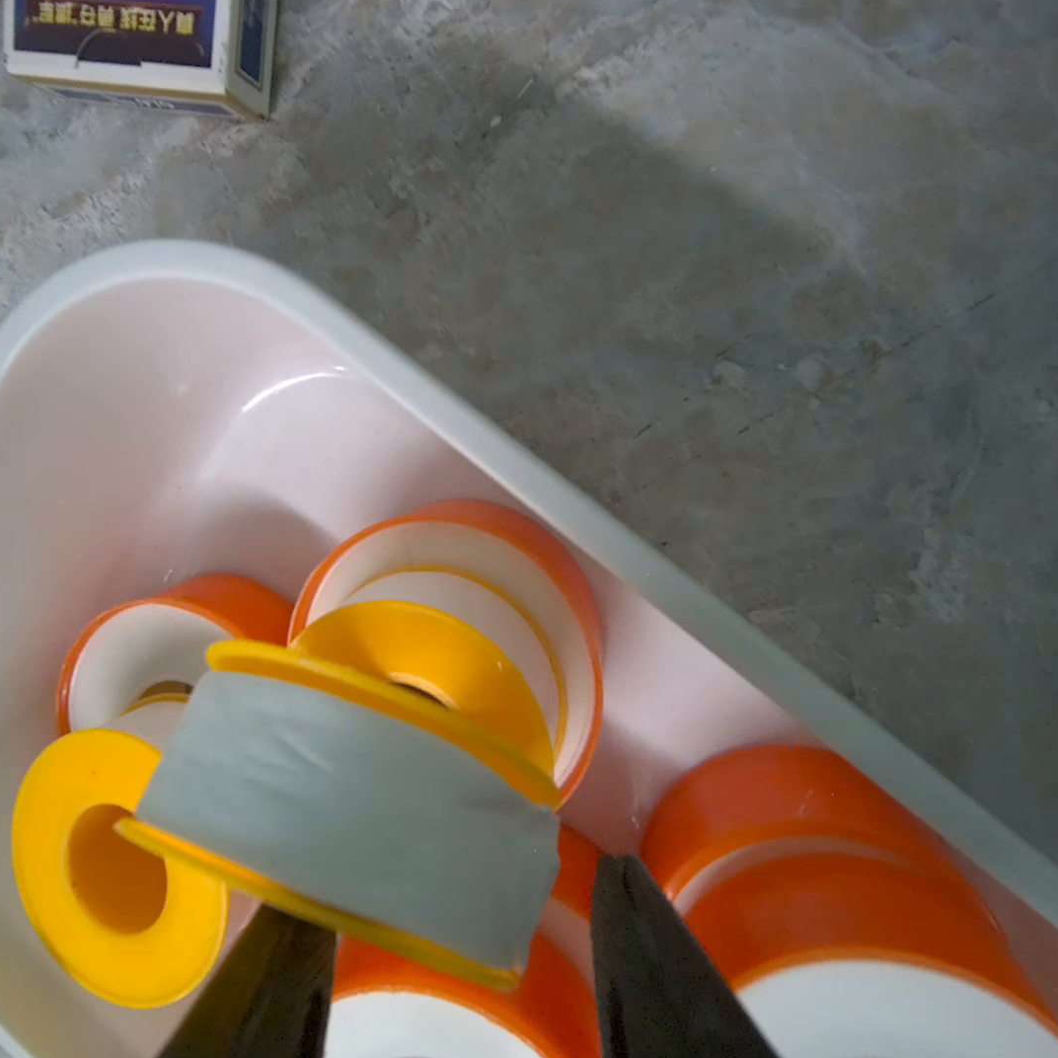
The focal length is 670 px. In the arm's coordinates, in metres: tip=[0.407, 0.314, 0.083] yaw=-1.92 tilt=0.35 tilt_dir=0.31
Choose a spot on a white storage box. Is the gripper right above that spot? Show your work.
White storage box: pixel (189, 425)
Spot straight below the gripper: (518, 669)
Gap right in the picture ≈ -0.083 m
Gap up in the picture ≈ 0.056 m
Picture right, in the arm's axes = (cos(yaw), sin(yaw)) = (cos(-1.92), sin(-1.92)) = (-0.342, -0.940)
Picture up, in the arm's axes = (-sin(yaw), cos(yaw)) = (0.940, -0.342)
Move = gap right × picture right + gap up × picture up = -0.083 × (-0.342, -0.940) + 0.056 × (0.940, -0.342) = (0.081, 0.059) m
Target = tip + move = (0.407, 0.314) + (0.081, 0.059) = (0.488, 0.373) m
Length of the move = √(0.081² + 0.059²) = 0.100 m
Lined up (within 0.02 m)? 0.100 ≥ 0.02, so no
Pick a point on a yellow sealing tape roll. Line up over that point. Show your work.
Yellow sealing tape roll: pixel (123, 910)
Spot straight below the gripper: (518, 669)
Gap right in the picture ≈ -0.081 m
Gap up in the picture ≈ -0.042 m
Picture right, in the arm's axes = (cos(yaw), sin(yaw)) = (cos(-1.92), sin(-1.92)) = (-0.342, -0.940)
Picture up, in the arm's axes = (-sin(yaw), cos(yaw)) = (0.940, -0.342)
Move = gap right × picture right + gap up × picture up = -0.081 × (-0.342, -0.940) + (-0.042) × (0.940, -0.342) = (-0.012, 0.091) m
Target = tip + move = (0.407, 0.314) + (-0.012, 0.091) = (0.395, 0.405) m
Length of the move = √((-0.012)² + 0.091²) = 0.092 m
Lined up already (within 0.02 m)? 0.092 ≥ 0.02, so no
